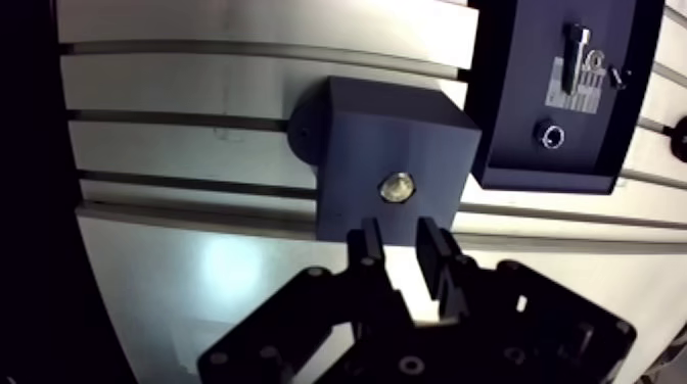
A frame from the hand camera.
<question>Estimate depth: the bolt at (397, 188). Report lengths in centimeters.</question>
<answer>19.6 cm from the camera.</answer>
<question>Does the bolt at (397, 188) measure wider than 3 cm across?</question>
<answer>No.</answer>
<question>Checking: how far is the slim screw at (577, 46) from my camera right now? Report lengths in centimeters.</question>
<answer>About 20.7 cm.</answer>
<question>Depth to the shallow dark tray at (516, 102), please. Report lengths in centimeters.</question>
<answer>The camera is 23.7 cm from the shallow dark tray at (516, 102).</answer>
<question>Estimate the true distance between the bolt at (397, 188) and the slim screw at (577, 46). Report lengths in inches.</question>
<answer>About 6.3 in apart.</answer>
